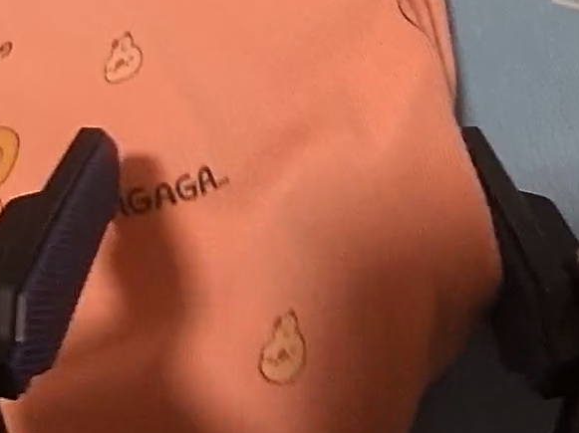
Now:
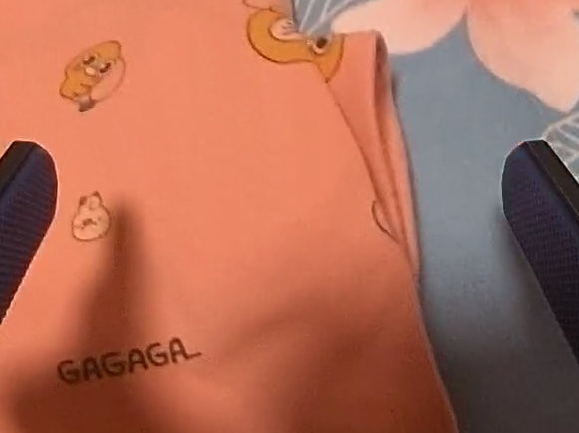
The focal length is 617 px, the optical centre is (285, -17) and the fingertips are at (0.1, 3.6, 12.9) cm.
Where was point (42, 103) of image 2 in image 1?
out of view
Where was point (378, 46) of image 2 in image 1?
out of view
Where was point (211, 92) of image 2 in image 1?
out of view
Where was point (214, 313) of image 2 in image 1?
[241, 125]
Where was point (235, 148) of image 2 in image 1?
out of view
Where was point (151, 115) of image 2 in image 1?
out of view
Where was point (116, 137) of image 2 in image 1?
out of view
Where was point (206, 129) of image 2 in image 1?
out of view
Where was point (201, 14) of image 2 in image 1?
out of view
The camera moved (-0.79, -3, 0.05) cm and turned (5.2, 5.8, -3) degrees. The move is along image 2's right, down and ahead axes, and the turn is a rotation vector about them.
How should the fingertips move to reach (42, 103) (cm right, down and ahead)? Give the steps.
Match in image 1: out of view, so can't triangulate
Depth by eye ≈ 17.2 cm
Right of the camera ≈ -7.3 cm
Down from the camera ≈ 3.6 cm
Offset = (right, down, depth) - fingertips = (-7.3, 3.6, 17.2) - (0.1, 3.6, 12.9) = (-7.4, 0.0, 4.3) cm
Between the fingers? no
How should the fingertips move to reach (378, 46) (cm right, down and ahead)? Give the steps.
Match in image 1: out of view, so can't triangulate
Depth by eye ≈ 15.0 cm
Right of the camera = (x - centre x) × depth / focal length = (378 - 285) × 15.0 / 617 = 2.3 cm
Down from the camera = (y - centre y) × depth / focal length = (46 - (-17)) × 15.0 / 617 = 1.5 cm
Offset = (right, down, depth) - fingertips = (2.3, 1.5, 15.0) - (0.1, 3.6, 12.9) = (2.2, -2.1, 2.1) cm
Between the fingers? no
